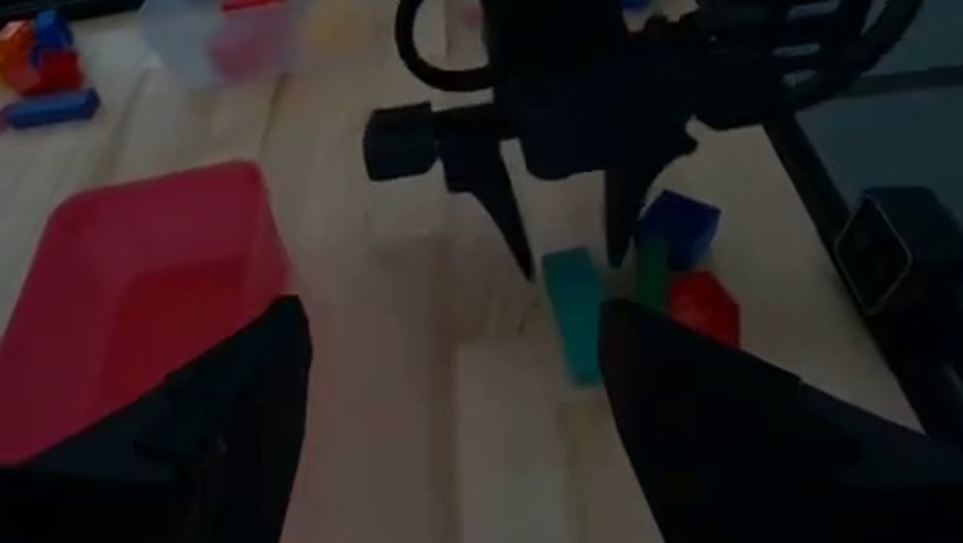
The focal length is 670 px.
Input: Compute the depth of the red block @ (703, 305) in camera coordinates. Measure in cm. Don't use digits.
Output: thirty centimetres
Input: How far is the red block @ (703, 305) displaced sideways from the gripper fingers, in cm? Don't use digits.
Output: right: thirteen centimetres
